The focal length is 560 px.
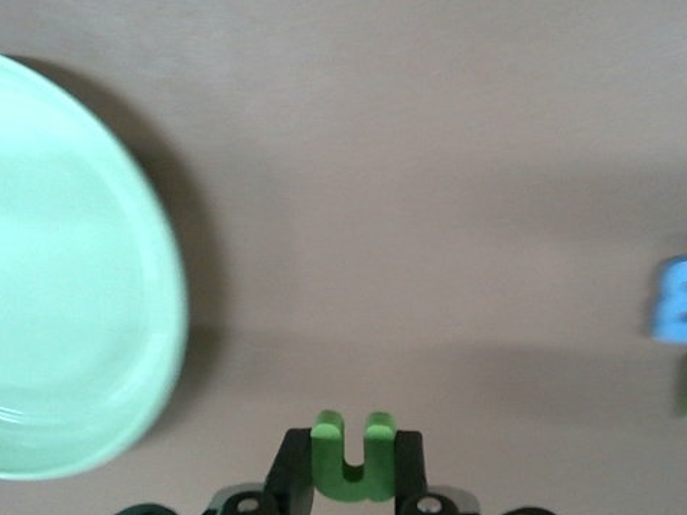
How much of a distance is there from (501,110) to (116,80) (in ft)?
0.532

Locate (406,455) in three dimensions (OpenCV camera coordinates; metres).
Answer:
(0.016, 0.051, 0.142)

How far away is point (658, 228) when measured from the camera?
221 mm

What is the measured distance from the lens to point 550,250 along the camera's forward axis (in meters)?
0.231

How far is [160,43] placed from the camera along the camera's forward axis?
23.9 cm

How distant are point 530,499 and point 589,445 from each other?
0.133ft

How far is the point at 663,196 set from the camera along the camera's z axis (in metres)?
0.218

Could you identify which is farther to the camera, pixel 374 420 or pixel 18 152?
pixel 18 152

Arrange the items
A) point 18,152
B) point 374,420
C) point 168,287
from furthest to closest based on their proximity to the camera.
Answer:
1. point 18,152
2. point 168,287
3. point 374,420

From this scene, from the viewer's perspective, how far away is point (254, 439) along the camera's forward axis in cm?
27.9

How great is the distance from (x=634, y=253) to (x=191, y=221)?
0.631 feet

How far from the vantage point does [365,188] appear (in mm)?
239

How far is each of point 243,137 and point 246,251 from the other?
0.050 m

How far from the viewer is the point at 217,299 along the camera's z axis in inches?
10.36

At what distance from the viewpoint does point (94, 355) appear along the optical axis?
0.910 feet

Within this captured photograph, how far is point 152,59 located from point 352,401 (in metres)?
0.174

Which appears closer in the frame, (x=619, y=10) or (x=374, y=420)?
(x=374, y=420)

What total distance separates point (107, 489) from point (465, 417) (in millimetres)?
196

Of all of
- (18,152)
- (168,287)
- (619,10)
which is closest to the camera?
(619,10)

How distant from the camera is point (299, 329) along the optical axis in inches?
10.23

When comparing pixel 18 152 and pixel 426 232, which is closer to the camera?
pixel 426 232

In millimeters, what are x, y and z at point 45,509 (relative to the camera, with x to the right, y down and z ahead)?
(-164, 139, 316)

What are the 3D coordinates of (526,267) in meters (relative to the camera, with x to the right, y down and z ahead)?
(0.078, 0.004, 0.235)
